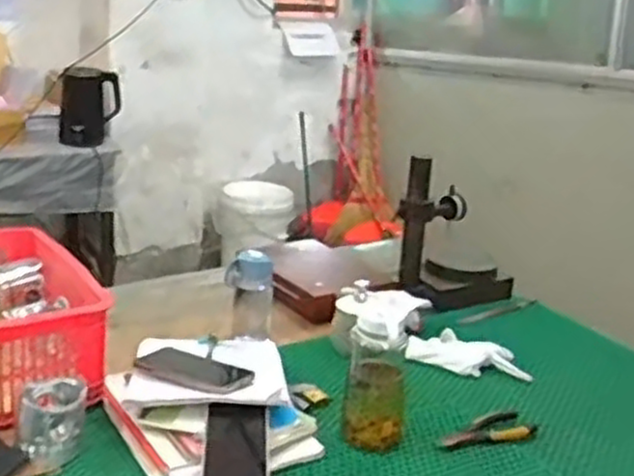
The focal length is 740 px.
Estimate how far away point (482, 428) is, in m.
1.004
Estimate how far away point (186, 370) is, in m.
1.034
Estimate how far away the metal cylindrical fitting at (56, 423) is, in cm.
92.5
